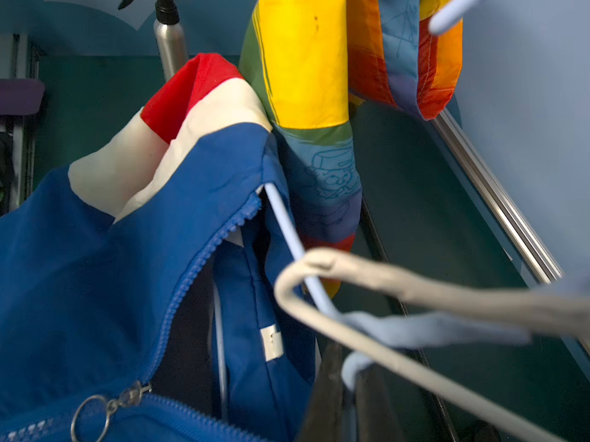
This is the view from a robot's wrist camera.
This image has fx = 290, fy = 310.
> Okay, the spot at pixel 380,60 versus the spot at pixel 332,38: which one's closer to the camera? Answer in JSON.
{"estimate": "spot at pixel 332,38"}
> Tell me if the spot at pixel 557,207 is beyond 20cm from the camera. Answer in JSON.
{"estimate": true}
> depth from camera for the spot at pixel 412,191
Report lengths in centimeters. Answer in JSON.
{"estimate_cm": 56.6}
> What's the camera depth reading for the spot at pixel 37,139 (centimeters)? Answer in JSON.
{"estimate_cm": 49.3}
